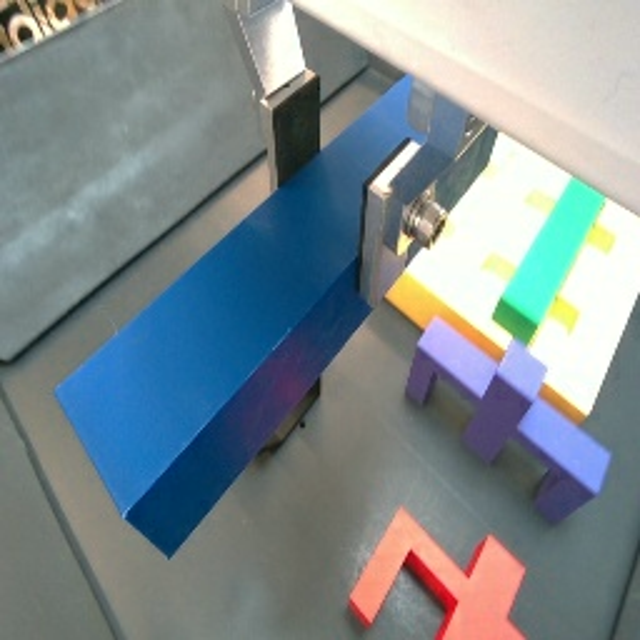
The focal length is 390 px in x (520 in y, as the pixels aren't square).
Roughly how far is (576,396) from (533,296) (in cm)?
7.3

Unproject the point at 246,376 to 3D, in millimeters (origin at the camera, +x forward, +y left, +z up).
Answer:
(105, 18, -11)

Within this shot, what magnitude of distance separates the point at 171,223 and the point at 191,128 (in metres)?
0.103

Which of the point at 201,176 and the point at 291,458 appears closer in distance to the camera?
the point at 291,458

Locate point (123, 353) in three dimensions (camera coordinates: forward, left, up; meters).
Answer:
(0.108, 0.053, -0.007)

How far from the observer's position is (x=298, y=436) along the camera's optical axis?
37.9 centimetres

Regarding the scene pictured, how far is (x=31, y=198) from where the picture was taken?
0.436m

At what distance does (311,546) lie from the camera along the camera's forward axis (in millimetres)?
334

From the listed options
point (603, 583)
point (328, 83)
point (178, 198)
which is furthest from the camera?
point (328, 83)

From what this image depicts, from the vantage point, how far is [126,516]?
0.293ft

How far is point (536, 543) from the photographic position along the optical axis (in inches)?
13.02

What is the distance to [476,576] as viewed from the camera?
0.965ft

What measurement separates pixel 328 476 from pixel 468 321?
0.172 metres

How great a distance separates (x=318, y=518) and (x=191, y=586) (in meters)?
0.114

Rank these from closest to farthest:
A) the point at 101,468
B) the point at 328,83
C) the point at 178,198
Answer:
the point at 101,468 < the point at 178,198 < the point at 328,83

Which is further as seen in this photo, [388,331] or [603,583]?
[388,331]

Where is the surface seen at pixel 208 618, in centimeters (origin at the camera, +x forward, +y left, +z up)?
(31.1, 8.4, -18.1)

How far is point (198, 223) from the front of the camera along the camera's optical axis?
516 mm

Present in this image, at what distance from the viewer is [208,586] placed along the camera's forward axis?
322 millimetres

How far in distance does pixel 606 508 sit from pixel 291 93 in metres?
0.388

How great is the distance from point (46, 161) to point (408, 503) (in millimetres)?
481

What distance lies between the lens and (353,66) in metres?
0.655

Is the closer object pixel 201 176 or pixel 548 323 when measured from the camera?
pixel 548 323
